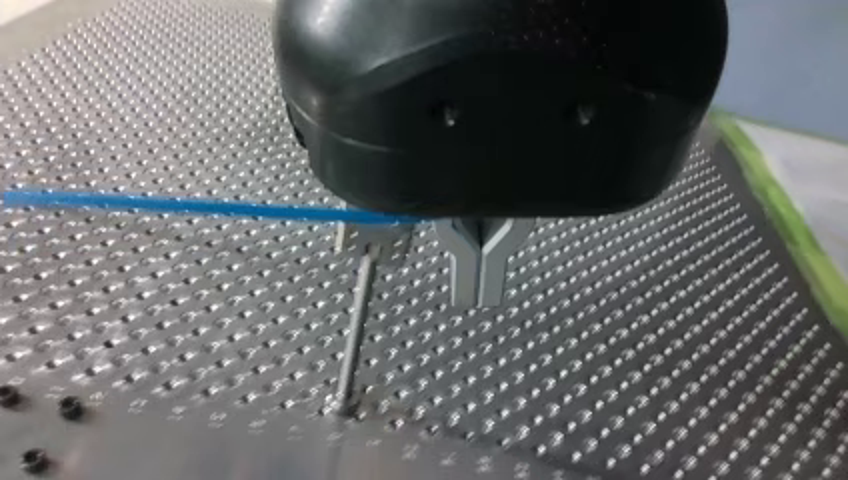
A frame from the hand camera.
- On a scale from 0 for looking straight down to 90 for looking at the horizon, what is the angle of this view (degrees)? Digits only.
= 55
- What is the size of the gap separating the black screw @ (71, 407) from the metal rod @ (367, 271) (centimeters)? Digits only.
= 12.1
